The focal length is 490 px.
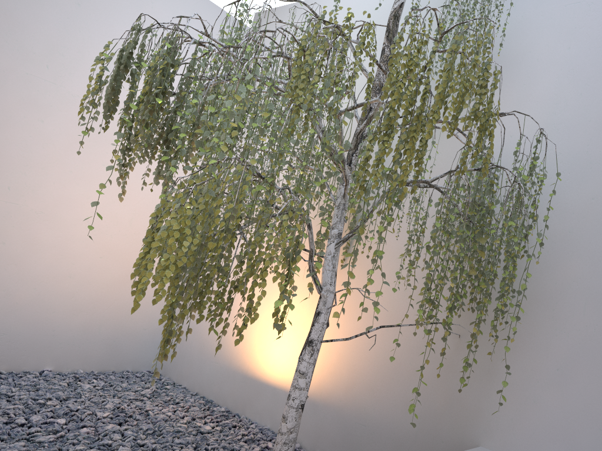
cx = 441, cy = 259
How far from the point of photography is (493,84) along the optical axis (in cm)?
203

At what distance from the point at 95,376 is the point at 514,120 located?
11.8 feet

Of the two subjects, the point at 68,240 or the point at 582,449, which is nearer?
the point at 582,449

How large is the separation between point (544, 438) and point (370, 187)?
149 cm

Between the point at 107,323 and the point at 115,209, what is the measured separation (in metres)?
0.92

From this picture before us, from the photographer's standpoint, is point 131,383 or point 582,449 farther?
point 131,383

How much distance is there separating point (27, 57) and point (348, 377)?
309 centimetres

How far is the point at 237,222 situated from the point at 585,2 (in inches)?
90.4

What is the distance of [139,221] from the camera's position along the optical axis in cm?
406

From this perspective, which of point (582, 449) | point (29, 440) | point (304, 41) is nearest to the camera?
point (304, 41)

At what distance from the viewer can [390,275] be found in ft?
10.3

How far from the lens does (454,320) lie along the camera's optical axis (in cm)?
281

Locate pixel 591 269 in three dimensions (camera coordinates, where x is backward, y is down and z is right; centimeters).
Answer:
(-245, 5, 75)

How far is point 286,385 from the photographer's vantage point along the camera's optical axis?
343 cm

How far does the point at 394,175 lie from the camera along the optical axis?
70.4 inches

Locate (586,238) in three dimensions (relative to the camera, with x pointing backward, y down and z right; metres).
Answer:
(-2.50, -0.11, 0.74)

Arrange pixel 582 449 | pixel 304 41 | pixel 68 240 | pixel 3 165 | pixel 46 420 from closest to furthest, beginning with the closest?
pixel 304 41, pixel 582 449, pixel 46 420, pixel 3 165, pixel 68 240

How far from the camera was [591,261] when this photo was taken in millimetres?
2464

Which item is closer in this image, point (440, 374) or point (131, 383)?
point (440, 374)

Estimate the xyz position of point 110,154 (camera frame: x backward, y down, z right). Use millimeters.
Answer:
(-3816, -810, -2563)

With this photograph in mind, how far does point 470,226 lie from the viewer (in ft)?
6.96

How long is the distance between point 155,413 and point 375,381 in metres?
1.52

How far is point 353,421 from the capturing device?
120 inches
